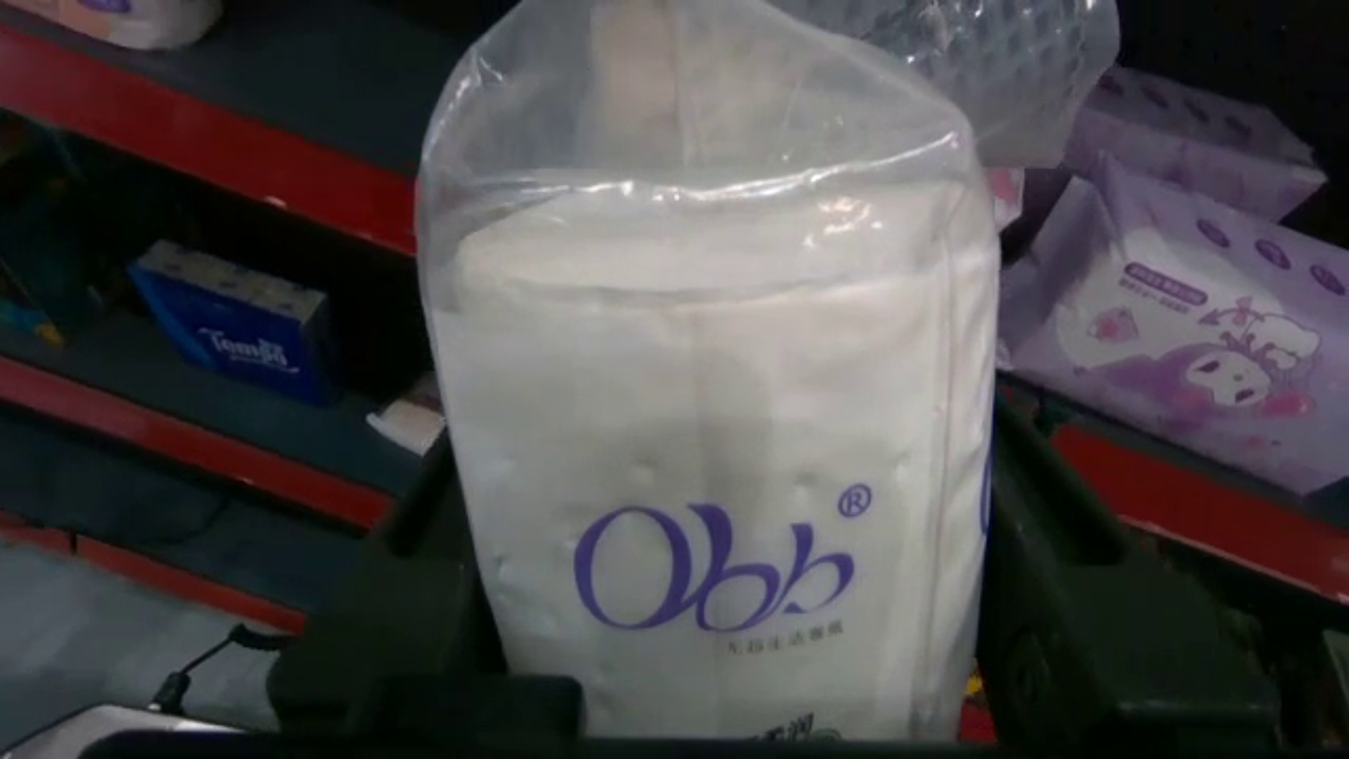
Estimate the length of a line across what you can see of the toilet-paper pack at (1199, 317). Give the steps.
Physical size ≈ 12.4 cm
Opposite edges: (1151, 433), (1243, 213)
Apparent size = √((1243 − 1151)² + (433 − 213)²) = 238 px
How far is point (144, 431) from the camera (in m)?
0.678
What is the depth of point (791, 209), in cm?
6.8
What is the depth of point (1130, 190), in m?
0.348
